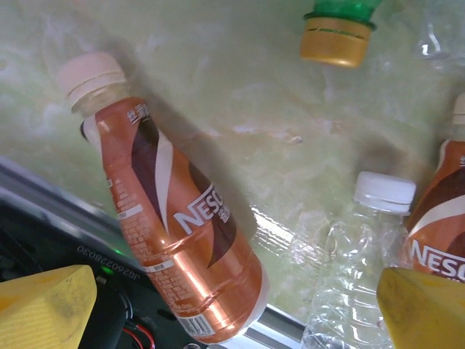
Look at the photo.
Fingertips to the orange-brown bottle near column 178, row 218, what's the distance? Looks like 2 inches.
